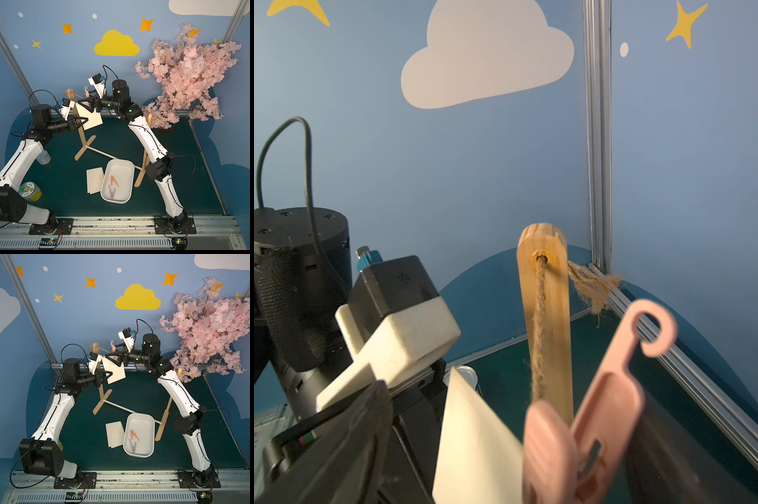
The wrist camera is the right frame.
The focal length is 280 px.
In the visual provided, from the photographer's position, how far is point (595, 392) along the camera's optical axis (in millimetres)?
81

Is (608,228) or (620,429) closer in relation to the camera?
(620,429)

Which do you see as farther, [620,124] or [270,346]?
[620,124]

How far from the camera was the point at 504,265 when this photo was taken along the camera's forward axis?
620 mm

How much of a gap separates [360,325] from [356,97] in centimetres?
41.3

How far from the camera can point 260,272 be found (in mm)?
158

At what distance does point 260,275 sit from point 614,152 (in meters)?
0.565

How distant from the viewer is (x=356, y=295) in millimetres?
133

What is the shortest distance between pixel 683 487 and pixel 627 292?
0.614m

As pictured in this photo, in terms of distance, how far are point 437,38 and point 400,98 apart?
10.1 centimetres

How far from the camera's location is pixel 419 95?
44.0cm

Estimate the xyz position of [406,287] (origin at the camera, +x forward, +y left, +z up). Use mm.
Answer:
(133, 47, -15)

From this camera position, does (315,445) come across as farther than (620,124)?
No

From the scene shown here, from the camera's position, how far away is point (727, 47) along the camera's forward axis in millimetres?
323

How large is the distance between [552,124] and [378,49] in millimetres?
307

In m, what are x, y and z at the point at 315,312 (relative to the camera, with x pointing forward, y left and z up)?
(0.173, 0.119, -0.035)

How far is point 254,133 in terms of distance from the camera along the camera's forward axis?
0.399 meters

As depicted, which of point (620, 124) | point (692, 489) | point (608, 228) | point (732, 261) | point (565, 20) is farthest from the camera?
point (608, 228)

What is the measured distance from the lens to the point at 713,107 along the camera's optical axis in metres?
0.358

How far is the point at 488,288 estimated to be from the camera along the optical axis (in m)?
0.631

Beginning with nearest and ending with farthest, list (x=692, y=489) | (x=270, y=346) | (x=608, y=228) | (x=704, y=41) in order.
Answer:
1. (x=692, y=489)
2. (x=270, y=346)
3. (x=704, y=41)
4. (x=608, y=228)

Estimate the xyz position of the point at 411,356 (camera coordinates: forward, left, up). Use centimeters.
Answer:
(11.7, 3.9, -3.9)

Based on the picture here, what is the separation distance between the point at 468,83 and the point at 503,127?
8.8 centimetres
